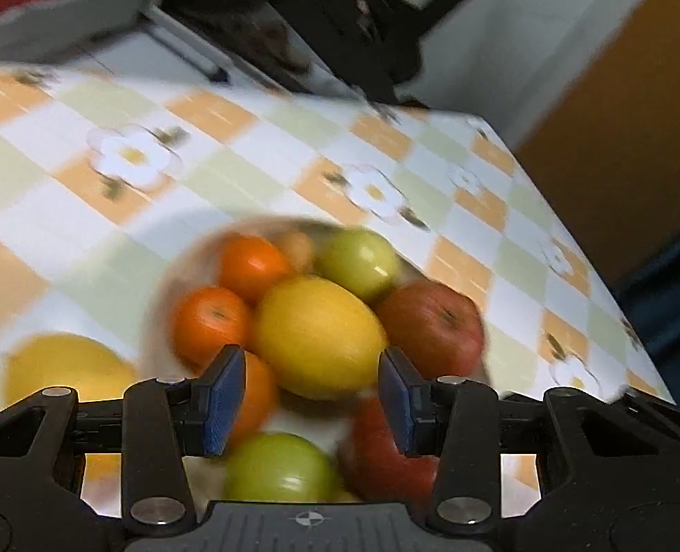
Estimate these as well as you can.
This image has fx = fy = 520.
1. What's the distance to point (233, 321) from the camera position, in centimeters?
23.0 centimeters.
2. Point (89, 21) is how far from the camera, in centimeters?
93.9 centimeters.
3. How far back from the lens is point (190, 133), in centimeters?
33.9 centimeters.
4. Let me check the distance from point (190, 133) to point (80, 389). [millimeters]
227 millimeters.
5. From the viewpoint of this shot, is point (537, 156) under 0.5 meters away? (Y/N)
N.
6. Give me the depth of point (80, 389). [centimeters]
16.0 centimeters.
